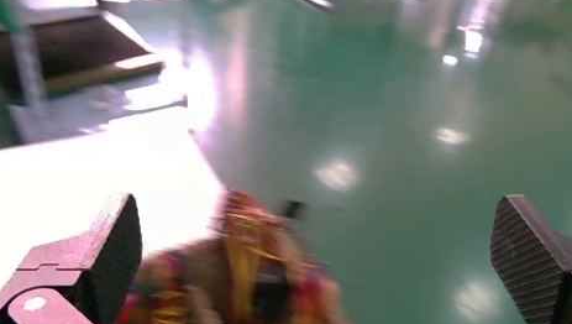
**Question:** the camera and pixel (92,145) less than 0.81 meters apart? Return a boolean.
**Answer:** False

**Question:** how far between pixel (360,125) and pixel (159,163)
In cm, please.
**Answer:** 147.8 centimeters or so.

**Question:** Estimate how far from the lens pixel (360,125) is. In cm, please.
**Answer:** It's 237.6 centimeters away.

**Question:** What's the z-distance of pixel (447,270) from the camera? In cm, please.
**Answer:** Roughly 168.1 centimeters.

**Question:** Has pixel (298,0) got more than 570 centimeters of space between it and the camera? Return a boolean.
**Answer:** False

